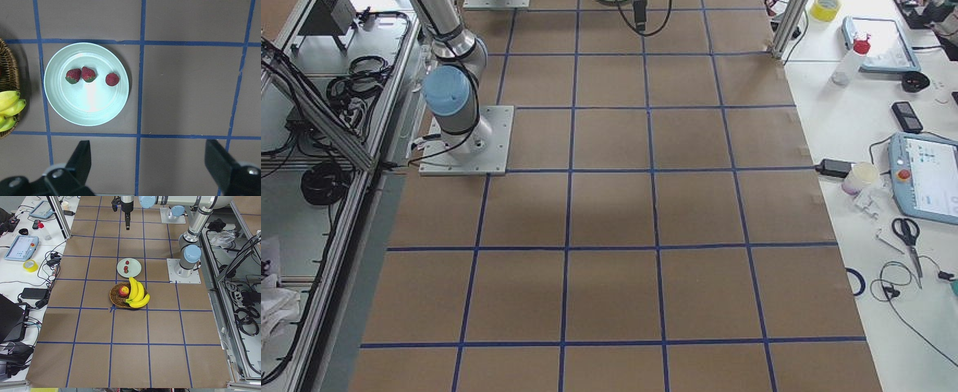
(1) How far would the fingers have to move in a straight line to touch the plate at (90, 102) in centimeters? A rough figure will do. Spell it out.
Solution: Thirty-four centimetres
